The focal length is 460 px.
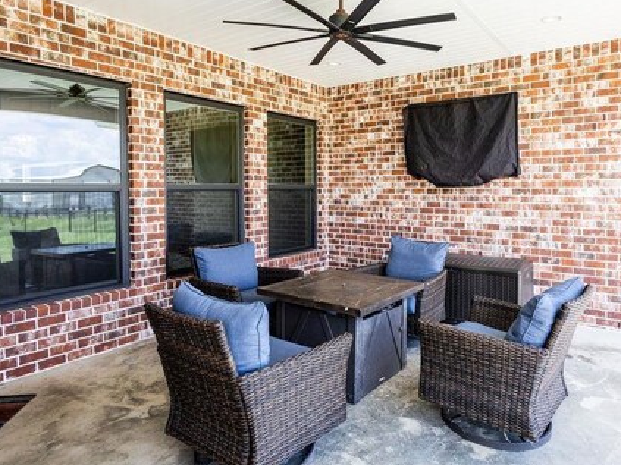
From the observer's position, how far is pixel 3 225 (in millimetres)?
3553

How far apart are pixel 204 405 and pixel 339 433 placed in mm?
846

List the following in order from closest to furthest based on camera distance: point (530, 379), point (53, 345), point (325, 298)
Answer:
point (530, 379) → point (325, 298) → point (53, 345)

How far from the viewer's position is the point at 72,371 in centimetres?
367

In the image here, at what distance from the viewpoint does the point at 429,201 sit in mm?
5355

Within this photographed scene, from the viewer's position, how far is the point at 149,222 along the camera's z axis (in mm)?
4257

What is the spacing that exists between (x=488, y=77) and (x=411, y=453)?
391 centimetres

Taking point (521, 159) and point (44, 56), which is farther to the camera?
point (521, 159)

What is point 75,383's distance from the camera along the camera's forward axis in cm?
347

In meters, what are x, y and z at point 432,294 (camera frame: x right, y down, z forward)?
(1.04, 0.51, 3.88)

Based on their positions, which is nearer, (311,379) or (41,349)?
(311,379)

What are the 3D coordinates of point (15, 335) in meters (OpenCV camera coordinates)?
(-2.10, 0.72, 3.54)

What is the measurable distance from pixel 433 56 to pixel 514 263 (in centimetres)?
226

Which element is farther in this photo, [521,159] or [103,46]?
[521,159]

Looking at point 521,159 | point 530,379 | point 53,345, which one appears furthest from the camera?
point 521,159

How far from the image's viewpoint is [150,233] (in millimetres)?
4284

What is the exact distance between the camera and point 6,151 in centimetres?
352

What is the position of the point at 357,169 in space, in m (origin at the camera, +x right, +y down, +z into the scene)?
(0.63, -0.83, 5.98)

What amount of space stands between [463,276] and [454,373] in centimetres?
180

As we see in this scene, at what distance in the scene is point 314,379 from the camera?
7.90 feet

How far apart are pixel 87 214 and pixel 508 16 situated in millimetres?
3842

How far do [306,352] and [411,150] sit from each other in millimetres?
3601

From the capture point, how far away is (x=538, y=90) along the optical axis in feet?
14.7
